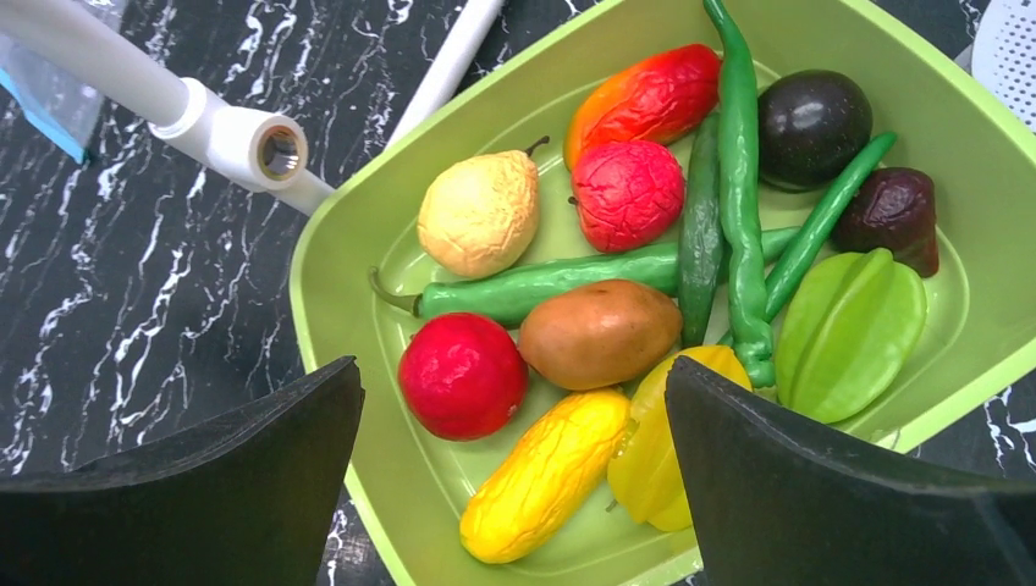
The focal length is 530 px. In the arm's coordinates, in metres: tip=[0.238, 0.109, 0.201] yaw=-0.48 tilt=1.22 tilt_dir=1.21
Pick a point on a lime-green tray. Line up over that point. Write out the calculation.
Lime-green tray: at (415, 476)
Where the gripper would land: (598, 418)
Gap right in the image ~ -0.111 m
Gap up in the image ~ -0.027 m
Image right, in the arm's axes = (cos(yaw), sin(yaw)) = (cos(-0.48), sin(-0.48)) = (0.887, -0.462)
Image up, in the arm's axes = (-sin(yaw), cos(yaw)) = (0.462, 0.887)
Move = gap right * image right + gap up * image up = -0.111 * (0.887, -0.462) + (-0.027) * (0.462, 0.887) = (-0.111, 0.027) m
New position = tip + move = (0.238, 0.109) + (-0.111, 0.027) = (0.127, 0.136) m
Length of the move = sqrt((-0.111)**2 + 0.027**2) = 0.114 m
Already lined up (within 0.02 m)? 0.114 >= 0.02, so no
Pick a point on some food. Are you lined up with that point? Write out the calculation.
Food: at (523, 503)
Where the gripper would land: (598, 418)
Gap right in the image ~ -0.041 m
Gap up in the image ~ -0.042 m
Image right, in the arm's axes = (cos(yaw), sin(yaw)) = (cos(-0.48), sin(-0.48)) = (0.887, -0.462)
Image up, in the arm's axes = (-sin(yaw), cos(yaw)) = (0.462, 0.887)
Move = gap right * image right + gap up * image up = -0.041 * (0.887, -0.462) + (-0.042) * (0.462, 0.887) = (-0.056, -0.018) m
New position = tip + move = (0.238, 0.109) + (-0.056, -0.018) = (0.182, 0.091) m
Length of the move = sqrt((-0.056)**2 + (-0.018)**2) = 0.059 m
Lined up (within 0.02 m)? 0.059 >= 0.02, so no
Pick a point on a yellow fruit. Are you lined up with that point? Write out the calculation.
Yellow fruit: at (480, 206)
Where the gripper would land: (598, 418)
Gap right in the image ~ -0.059 m
Gap up in the image ~ 0.124 m
Image right, in the arm's axes = (cos(yaw), sin(yaw)) = (cos(-0.48), sin(-0.48)) = (0.887, -0.462)
Image up, in the arm's axes = (-sin(yaw), cos(yaw)) = (0.462, 0.887)
Move = gap right * image right + gap up * image up = -0.059 * (0.887, -0.462) + 0.124 * (0.462, 0.887) = (0.005, 0.137) m
New position = tip + move = (0.238, 0.109) + (0.005, 0.137) = (0.243, 0.246) m
Length of the move = sqrt(0.005**2 + 0.137**2) = 0.137 m
Lined up (within 0.02 m)? 0.137 >= 0.02, so no
